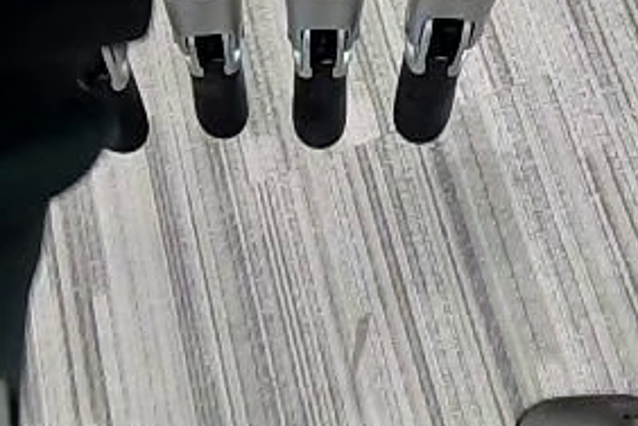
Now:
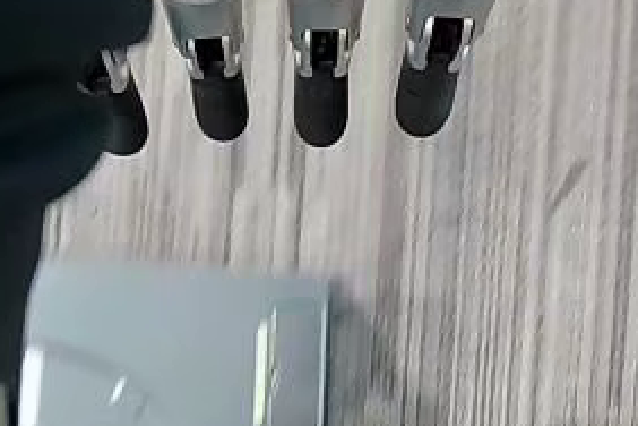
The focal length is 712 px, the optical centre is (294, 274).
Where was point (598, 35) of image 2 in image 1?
[338, 206]
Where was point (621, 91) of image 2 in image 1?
[373, 249]
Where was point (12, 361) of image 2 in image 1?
on the gripper
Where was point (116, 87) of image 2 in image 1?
on the gripper
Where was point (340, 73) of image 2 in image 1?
on the gripper
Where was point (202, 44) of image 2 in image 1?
on the gripper
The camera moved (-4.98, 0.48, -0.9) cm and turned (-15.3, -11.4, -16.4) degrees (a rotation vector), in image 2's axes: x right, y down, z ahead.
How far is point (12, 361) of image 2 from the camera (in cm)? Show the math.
Same point in image 1: it moves with the camera, so can't triangulate
Estimated depth ≈ 6.7 cm
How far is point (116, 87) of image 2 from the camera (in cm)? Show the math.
Same point in image 1: it moves with the camera, so can't triangulate
Estimated depth ≈ 15.0 cm
